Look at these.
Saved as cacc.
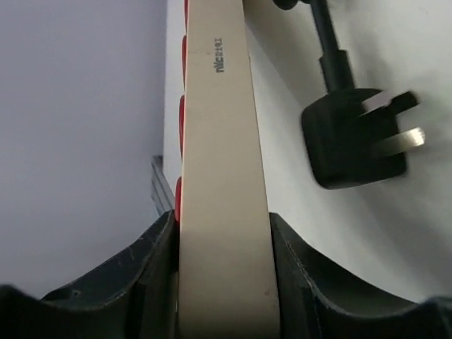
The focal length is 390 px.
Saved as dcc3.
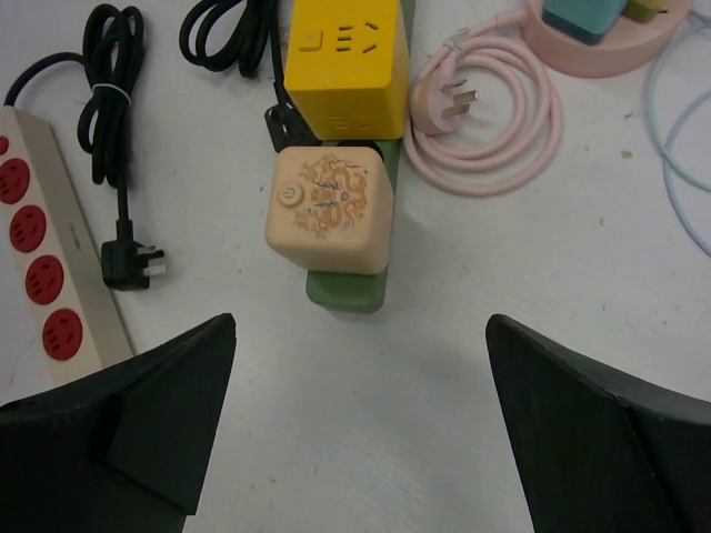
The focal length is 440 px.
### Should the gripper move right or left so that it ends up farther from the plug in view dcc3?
Right.

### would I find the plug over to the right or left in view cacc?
Right.

